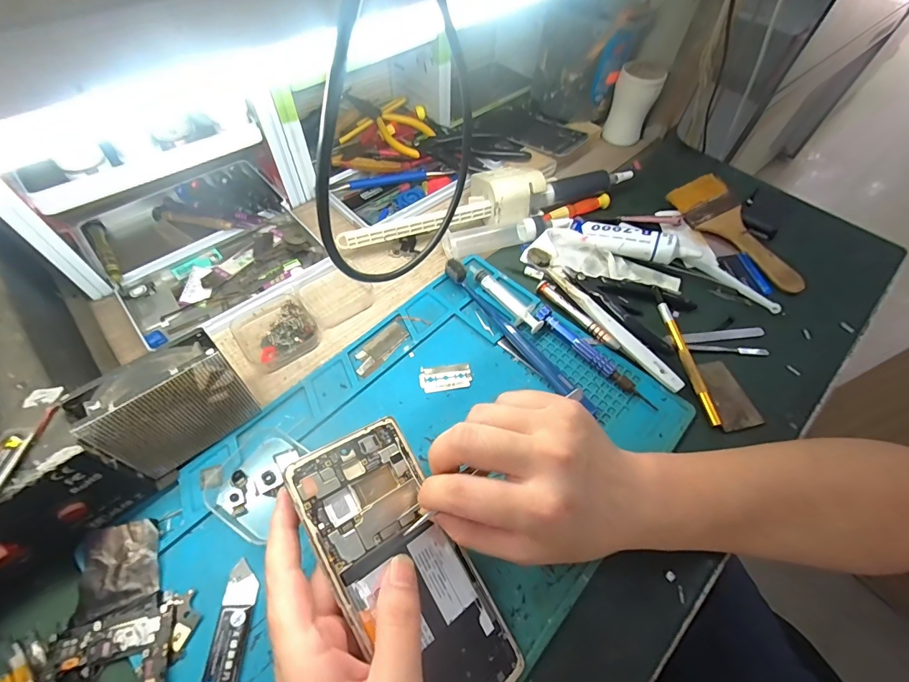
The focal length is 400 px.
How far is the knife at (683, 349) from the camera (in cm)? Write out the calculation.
Edges: (652, 288), (719, 428)
Physical span parallel to the image plane: about 13.5 cm
Span in the image = sqrt((719 - 652)^2 + (428 - 288)^2) = 155 px
Depth = focal length * physical span / span in the image = 400 * 13.5 / 155 = 34.8 cm
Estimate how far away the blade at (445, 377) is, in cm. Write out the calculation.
Edges: (418, 381), (472, 374)
Physical span parallel to the image plane: about 4.5 cm
Span in the image = sqrt((472 - 418)^2 + (381 - 374)^2) = 54 px
Depth = focal length * physical span / span in the image = 400 * 4.5 / 54 = 33.3 cm
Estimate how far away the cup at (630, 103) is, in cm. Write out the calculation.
Edges: (647, 62), (613, 145)
Physical span parallel to the image plane: about 11.5 cm
Span in the image = sqrt((647 - 613)^2 + (145 - 62)^2) = 90 px
Depth = focal length * physical span / span in the image = 400 * 11.5 / 90 = 51.1 cm
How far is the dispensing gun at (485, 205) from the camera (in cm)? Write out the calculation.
Edges: (340, 233), (540, 192)
Physical span parallel to the image plane: about 21.4 cm
Span in the image = sqrt((540 - 340)^2 + (233 - 192)^2) = 204 px
Depth = focal length * physical span / span in the image = 400 * 21.4 / 204 = 42.0 cm
